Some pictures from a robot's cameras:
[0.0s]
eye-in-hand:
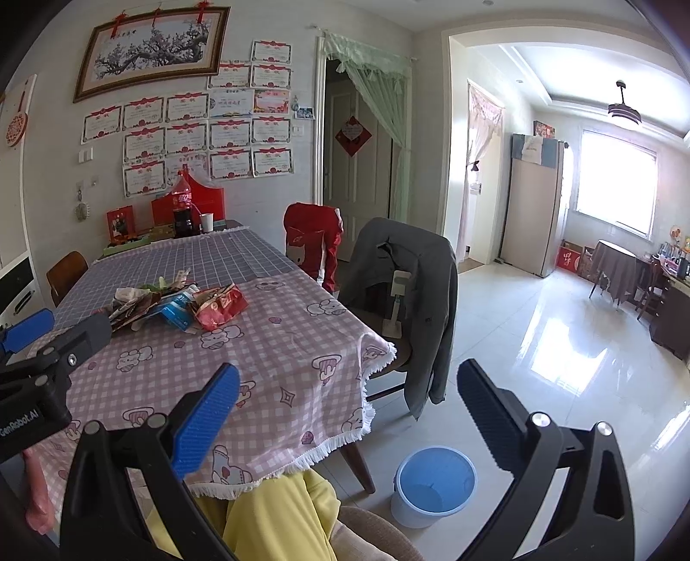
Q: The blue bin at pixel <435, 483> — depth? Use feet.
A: 2.3 feet
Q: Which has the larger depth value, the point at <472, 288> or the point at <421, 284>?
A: the point at <472, 288>
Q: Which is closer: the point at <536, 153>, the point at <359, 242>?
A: the point at <359, 242>
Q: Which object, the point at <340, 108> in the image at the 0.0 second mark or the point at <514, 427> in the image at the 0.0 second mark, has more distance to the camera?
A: the point at <340, 108> in the image at the 0.0 second mark
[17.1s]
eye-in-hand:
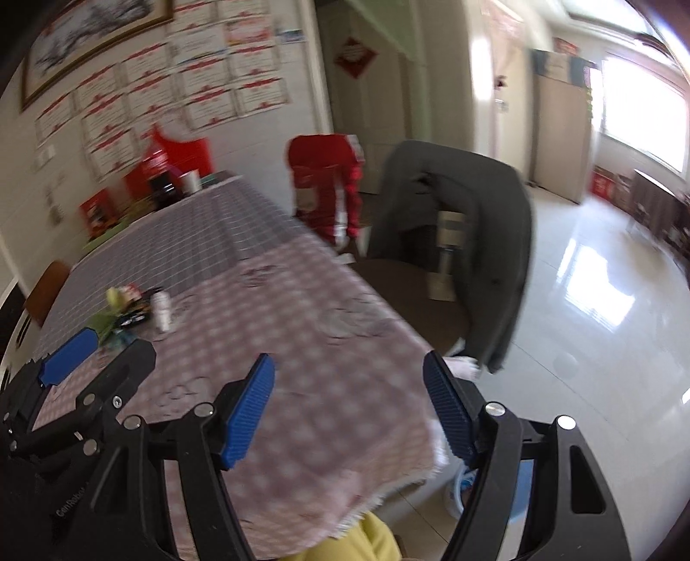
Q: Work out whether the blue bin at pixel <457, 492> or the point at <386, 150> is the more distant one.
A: the point at <386, 150>
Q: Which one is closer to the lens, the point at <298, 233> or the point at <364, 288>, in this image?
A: the point at <364, 288>
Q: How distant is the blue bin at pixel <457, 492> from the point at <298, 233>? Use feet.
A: 2.2 feet
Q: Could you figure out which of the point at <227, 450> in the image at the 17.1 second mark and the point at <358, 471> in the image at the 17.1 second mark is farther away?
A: the point at <358, 471> in the image at the 17.1 second mark
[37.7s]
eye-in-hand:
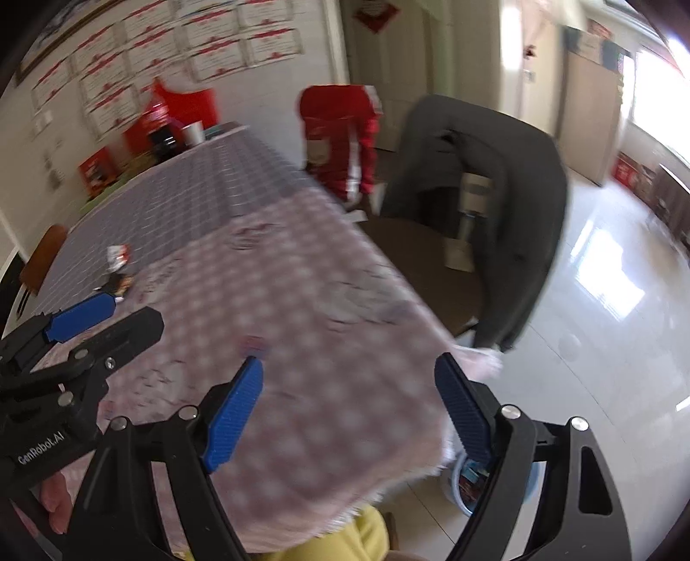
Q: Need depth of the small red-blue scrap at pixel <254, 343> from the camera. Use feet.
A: 0.7 feet
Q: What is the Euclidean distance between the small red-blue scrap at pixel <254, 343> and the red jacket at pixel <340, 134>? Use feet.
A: 2.7 feet
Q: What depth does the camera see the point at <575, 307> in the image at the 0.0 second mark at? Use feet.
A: 6.7 feet
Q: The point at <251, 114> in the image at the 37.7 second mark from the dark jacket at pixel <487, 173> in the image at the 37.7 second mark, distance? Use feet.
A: 3.8 feet
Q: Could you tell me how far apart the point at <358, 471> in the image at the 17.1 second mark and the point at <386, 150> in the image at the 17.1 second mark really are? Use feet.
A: 7.9 feet
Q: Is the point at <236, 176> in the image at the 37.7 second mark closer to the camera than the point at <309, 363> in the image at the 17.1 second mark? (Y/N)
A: N
